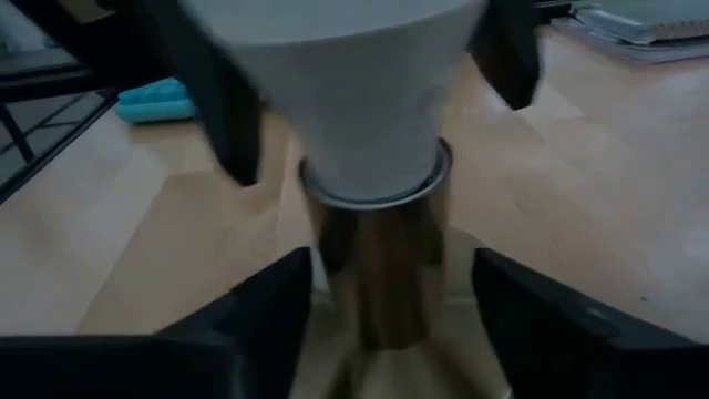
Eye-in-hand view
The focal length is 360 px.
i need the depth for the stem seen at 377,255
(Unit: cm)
I'd estimate 10.4 cm.
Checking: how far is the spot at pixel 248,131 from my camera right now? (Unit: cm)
That's 8.1 cm.
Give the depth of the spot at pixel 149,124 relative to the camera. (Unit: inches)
Estimated at 12.8 in.
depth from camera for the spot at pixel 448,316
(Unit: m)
It's about 0.143 m away.
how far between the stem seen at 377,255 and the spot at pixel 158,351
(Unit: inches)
That's roughly 2.8 in.
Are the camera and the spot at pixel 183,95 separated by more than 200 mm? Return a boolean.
true
